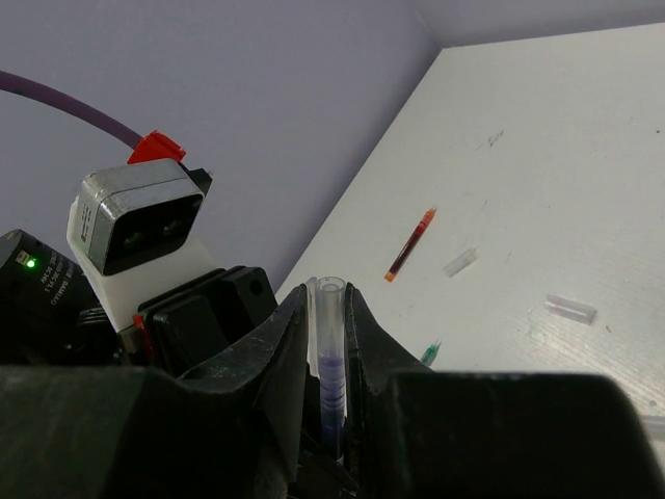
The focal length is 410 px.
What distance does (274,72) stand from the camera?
0.66 meters

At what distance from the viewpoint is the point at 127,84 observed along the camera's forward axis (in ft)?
1.86

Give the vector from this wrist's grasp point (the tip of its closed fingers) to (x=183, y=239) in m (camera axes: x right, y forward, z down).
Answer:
(-0.069, 0.044, -0.022)

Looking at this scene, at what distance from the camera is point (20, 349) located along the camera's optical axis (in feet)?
0.65

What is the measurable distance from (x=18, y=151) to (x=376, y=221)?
0.50 meters

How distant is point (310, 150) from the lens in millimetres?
729

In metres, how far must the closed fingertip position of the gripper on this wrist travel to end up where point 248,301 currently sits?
0.06

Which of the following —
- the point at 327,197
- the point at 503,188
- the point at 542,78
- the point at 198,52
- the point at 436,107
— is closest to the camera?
the point at 503,188

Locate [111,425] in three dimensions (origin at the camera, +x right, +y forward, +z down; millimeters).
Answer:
(-18, 32, 14)

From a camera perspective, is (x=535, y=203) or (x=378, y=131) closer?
(x=535, y=203)

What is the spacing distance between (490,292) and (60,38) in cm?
61.7

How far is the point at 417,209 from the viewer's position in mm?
594

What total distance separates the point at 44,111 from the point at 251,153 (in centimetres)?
28.6

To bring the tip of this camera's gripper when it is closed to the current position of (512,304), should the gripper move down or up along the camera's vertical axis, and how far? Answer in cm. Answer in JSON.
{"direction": "down", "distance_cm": 4.0}

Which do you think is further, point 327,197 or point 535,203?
point 327,197

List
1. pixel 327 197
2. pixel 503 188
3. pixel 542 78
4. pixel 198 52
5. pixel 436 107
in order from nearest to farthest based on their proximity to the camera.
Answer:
pixel 503 188
pixel 542 78
pixel 198 52
pixel 436 107
pixel 327 197

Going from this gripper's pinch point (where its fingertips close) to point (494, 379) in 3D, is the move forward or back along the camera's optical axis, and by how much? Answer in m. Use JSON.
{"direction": "back", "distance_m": 0.115}

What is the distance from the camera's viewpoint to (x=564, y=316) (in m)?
0.38

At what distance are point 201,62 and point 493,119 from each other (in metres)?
0.43

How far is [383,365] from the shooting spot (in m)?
0.08

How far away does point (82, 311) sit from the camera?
8.42 inches

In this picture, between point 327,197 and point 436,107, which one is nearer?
point 436,107

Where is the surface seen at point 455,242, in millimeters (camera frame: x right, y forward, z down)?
(145, 515, -6)

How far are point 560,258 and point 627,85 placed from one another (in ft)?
0.71

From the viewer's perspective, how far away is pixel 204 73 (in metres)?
0.61

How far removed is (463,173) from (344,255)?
22.5 centimetres

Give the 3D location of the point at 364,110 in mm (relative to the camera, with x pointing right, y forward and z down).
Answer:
(44, 756, -254)
